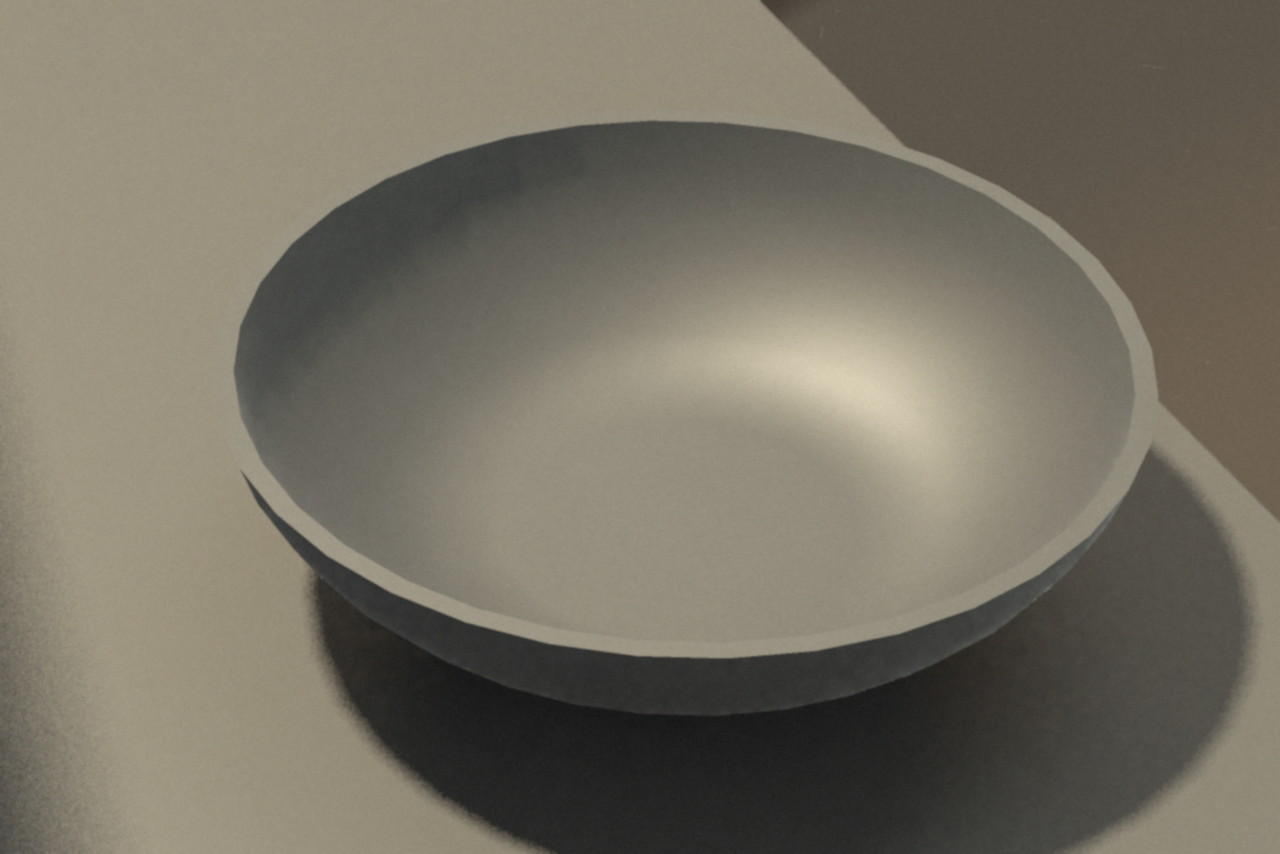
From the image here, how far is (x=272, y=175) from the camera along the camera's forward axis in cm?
66.6

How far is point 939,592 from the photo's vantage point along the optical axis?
1.890 ft

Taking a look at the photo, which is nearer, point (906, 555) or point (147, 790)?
point (147, 790)

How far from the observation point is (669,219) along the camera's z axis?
624mm

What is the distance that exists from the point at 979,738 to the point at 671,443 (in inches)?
2.74

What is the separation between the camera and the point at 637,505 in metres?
0.594

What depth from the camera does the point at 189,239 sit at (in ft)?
2.136

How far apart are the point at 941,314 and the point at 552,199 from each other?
0.190ft

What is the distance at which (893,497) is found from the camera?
0.597 m

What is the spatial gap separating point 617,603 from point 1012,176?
176.5 centimetres

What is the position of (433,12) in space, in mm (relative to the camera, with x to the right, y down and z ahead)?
(-33, -67, 706)

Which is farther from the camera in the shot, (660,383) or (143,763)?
(660,383)

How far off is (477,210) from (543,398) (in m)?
0.029

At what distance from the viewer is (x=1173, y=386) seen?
2.171 meters

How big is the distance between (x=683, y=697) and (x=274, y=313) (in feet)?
0.301

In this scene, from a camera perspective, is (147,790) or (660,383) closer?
(147,790)

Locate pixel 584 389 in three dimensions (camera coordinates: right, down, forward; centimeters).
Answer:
(-0.8, -0.5, 61.5)

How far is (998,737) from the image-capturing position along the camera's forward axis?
562 mm

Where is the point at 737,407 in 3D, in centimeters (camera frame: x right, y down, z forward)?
(1.4, -0.3, 61.3)

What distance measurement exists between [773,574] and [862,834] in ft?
0.159

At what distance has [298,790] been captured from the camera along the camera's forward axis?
551mm
